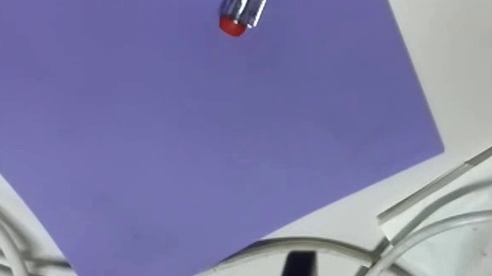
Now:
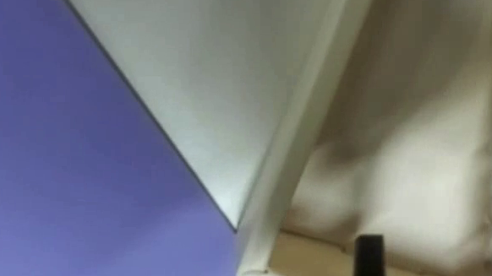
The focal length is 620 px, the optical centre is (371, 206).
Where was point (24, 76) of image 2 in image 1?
out of view
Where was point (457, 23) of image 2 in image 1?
out of view
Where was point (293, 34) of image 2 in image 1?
out of view
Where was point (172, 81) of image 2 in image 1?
out of view
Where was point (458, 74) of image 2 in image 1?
out of view
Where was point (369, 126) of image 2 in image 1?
out of view
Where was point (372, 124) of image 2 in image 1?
out of view
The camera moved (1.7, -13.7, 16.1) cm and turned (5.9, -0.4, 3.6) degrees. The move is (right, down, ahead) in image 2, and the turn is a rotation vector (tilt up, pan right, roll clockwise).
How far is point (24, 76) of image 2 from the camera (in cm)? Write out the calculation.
Match in image 1: out of view, so can't triangulate
Depth ≈ 15.2 cm
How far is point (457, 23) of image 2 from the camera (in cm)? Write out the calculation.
Match in image 1: out of view, so can't triangulate
Depth ≈ 16.6 cm
